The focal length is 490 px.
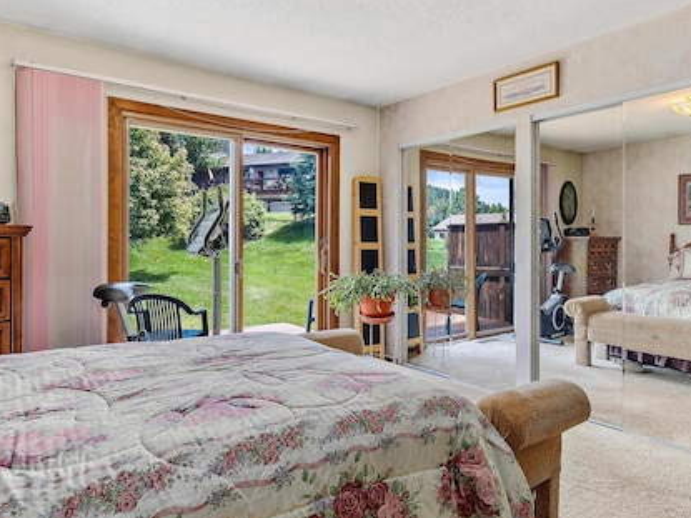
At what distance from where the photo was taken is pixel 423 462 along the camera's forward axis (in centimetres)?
142

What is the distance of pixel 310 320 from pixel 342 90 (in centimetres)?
224

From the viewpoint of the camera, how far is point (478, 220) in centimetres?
433

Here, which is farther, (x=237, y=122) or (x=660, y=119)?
(x=237, y=122)

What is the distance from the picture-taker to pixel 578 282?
11.9 ft

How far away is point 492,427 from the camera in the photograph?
1628 millimetres

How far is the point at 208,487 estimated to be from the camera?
106 centimetres

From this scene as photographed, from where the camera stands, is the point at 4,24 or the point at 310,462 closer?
the point at 310,462

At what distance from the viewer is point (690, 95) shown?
2961 millimetres

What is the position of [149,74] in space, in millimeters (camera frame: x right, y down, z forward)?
(-1496, -1405, 3603)

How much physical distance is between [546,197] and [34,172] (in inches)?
144

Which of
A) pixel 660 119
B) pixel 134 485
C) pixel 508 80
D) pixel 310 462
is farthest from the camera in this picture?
pixel 508 80

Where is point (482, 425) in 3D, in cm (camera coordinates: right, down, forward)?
(43, 53, 158)

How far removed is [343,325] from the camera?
4968 mm

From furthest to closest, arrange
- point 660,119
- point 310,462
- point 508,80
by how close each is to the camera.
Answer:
point 508,80 → point 660,119 → point 310,462

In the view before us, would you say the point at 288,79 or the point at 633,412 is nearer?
the point at 633,412

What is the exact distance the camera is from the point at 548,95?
3.62m

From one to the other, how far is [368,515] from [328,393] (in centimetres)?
34

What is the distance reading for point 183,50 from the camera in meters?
3.49

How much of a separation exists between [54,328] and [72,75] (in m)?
1.71

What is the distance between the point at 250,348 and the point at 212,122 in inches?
101

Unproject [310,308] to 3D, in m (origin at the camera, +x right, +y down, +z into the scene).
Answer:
(-0.36, 0.50, 4.87)

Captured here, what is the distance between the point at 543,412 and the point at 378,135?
152 inches
